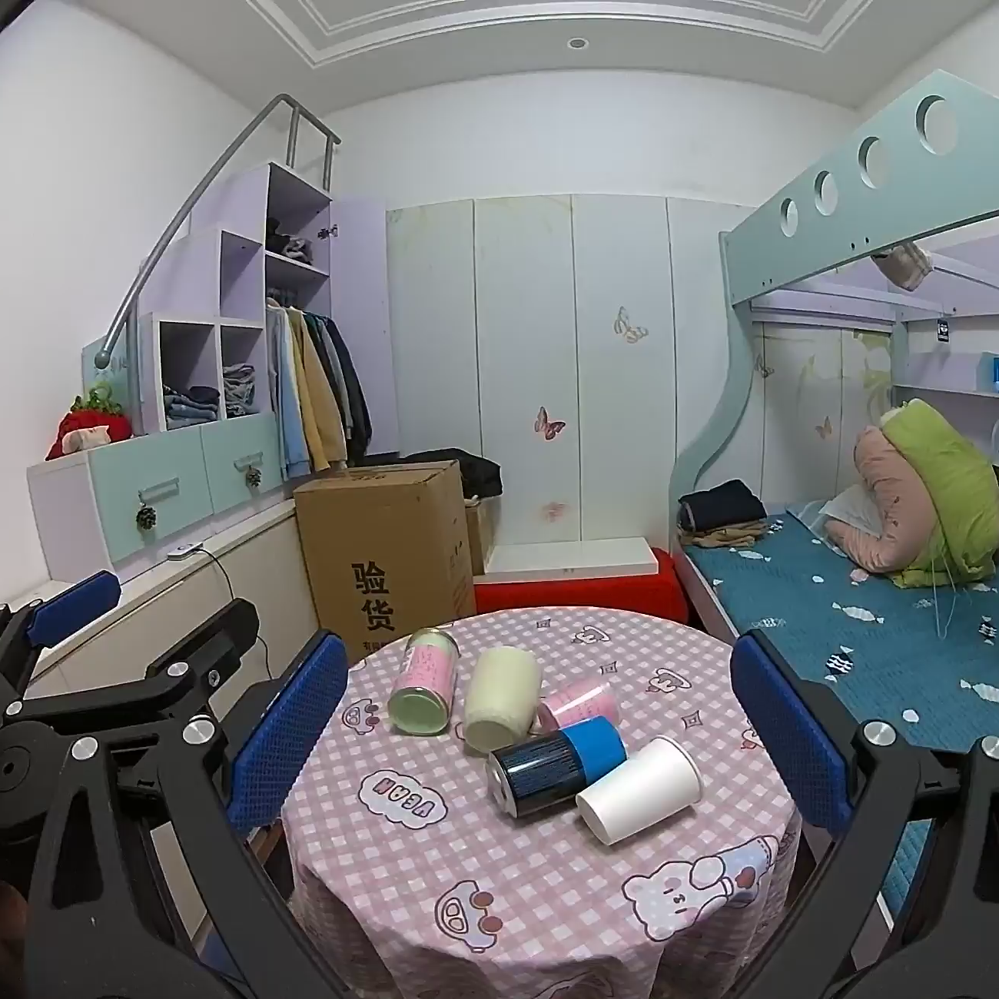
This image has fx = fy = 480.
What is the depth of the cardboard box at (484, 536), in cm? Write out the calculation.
Real size ≈ 23.9 cm
Endpoints: (482, 500), (486, 563)
Size in the image = sqrt((486 - 482)^2 + (563 - 500)^2) = 63 px
Depth = focal length * real size / size in the image = 480 * 23.9 / 63 = 182.1 cm
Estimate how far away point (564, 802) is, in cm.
36.5
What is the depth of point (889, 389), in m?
1.744
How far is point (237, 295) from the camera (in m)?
1.238
